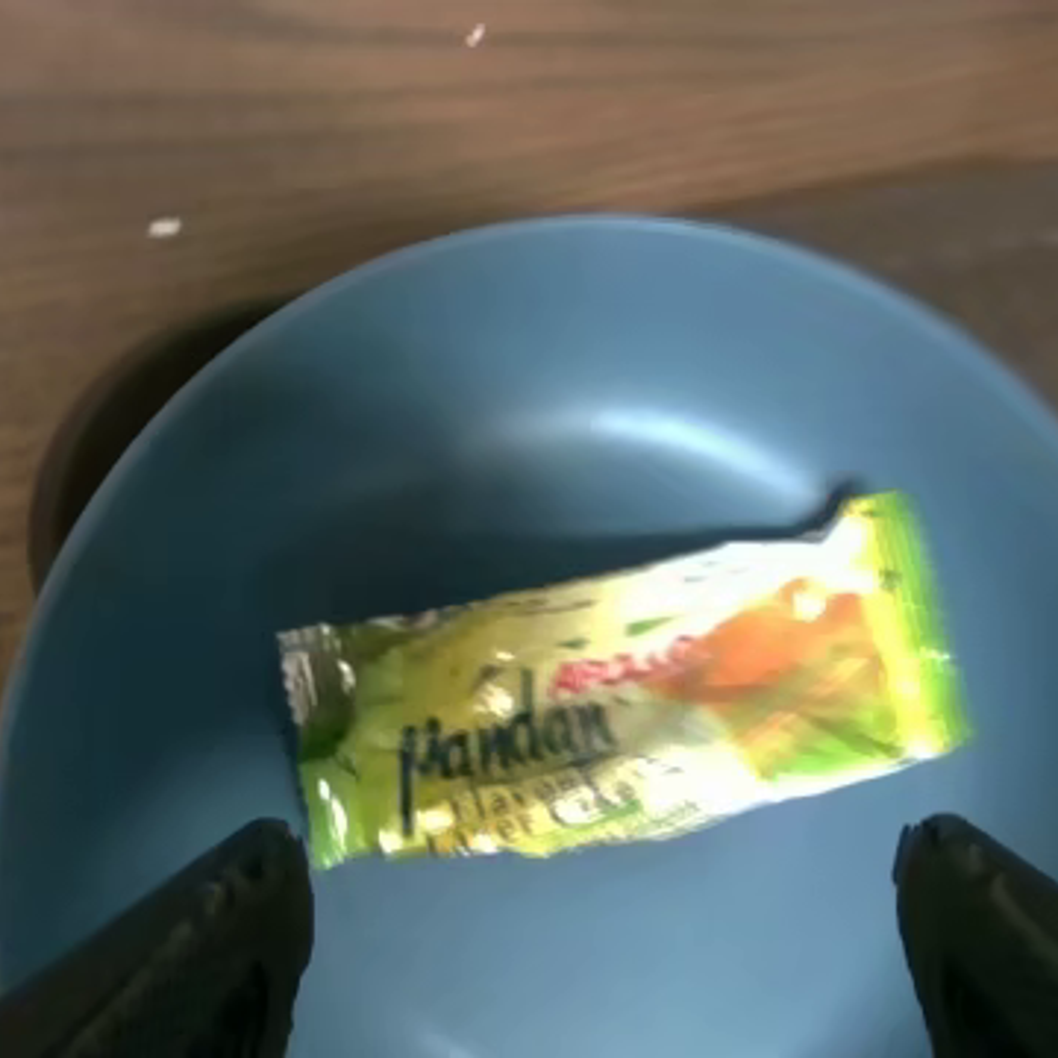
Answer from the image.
longest extent of the yellow-green crinkled snack wrapper (inches): 5
true distance the large dark blue bowl @ x=530, y=383 to the yellow-green crinkled snack wrapper @ x=621, y=721 (inches): 3
the yellow-green crinkled snack wrapper_width (inches): 2
